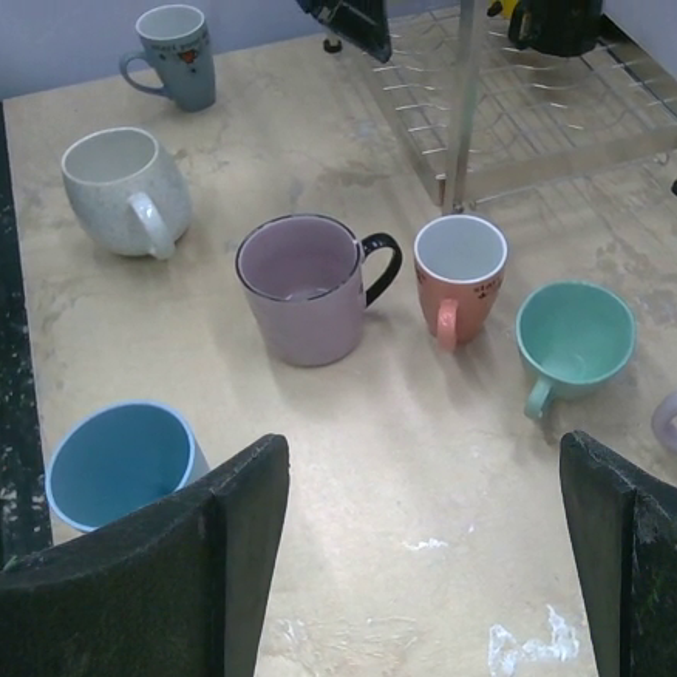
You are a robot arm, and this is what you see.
relative to the pale green mug seen at 577,328, is the white mug seen at 124,181 down or up in the photo
Answer in JSON.
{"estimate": "up"}
Image-space vertical direction of the blue mug seen at 130,455 relative to the white mug seen at 124,181: up or down? Answer in JSON.
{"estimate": "down"}
In image coordinates, is the blue mug seen at 130,455 located right or left of the pale green mug seen at 577,328? Answer in JSON.
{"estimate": "left"}
Spatially speaking, is the gripper on the right-hand side of the white mug seen at 124,181? Answer in JSON.
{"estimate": true}
